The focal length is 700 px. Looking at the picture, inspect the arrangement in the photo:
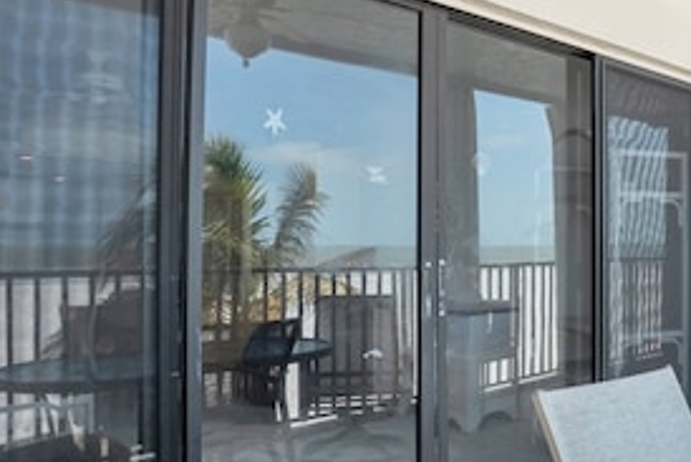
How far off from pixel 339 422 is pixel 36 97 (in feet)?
4.30

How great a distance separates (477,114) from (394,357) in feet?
3.29

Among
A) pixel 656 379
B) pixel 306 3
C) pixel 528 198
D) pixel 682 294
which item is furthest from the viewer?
pixel 682 294

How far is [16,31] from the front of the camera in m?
1.96

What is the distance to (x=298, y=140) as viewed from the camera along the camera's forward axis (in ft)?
7.67

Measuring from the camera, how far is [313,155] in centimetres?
235

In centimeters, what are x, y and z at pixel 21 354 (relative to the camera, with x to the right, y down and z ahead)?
(-76, 30, 196)

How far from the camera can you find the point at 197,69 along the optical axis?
7.03ft

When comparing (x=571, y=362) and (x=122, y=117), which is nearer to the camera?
(x=122, y=117)

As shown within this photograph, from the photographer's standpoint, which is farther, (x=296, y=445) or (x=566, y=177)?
(x=566, y=177)

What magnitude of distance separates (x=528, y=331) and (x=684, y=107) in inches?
65.3

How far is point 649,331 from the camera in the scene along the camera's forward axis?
11.0ft

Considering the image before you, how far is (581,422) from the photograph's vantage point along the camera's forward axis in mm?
1697

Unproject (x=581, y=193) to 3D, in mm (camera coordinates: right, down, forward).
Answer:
(1088, -175, 3075)

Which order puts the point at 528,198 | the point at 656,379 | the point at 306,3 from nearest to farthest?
the point at 656,379, the point at 306,3, the point at 528,198

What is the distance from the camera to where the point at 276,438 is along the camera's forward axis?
2333mm

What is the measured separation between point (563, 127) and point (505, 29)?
0.54 m

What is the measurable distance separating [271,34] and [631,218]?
6.51 feet

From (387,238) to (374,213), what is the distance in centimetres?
10

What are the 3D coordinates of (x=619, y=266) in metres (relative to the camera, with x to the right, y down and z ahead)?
(1.33, 0.17, 3.20)

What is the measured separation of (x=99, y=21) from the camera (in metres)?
2.06

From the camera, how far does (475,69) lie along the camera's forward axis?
2746 mm
